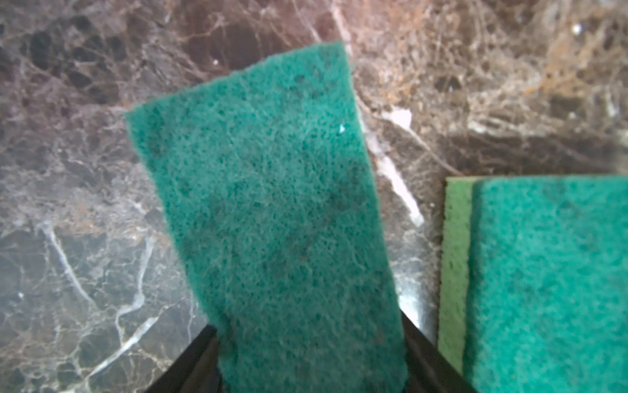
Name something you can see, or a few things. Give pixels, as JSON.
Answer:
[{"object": "dark green sponge", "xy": [271, 190]}]

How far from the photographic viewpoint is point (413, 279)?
0.312 feet

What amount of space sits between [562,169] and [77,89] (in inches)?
7.84

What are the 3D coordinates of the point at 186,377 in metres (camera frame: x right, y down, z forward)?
(-0.033, 0.048, 0.060)

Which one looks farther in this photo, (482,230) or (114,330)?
(114,330)

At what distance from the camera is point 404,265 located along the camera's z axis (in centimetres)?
9.5

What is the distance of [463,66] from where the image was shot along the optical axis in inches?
3.38

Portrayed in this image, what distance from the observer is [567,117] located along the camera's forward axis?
0.286 ft

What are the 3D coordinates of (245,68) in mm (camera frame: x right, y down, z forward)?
(-24, -45, 87)

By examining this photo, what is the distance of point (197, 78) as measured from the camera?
0.088 meters

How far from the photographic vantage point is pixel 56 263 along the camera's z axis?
0.320ft

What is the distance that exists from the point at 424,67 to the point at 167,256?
0.129 metres

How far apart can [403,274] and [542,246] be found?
0.046 meters

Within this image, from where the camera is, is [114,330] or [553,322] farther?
[114,330]

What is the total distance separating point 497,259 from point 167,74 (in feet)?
0.445

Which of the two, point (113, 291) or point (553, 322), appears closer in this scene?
point (553, 322)

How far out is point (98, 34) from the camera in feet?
0.285

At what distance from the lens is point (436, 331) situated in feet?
0.319
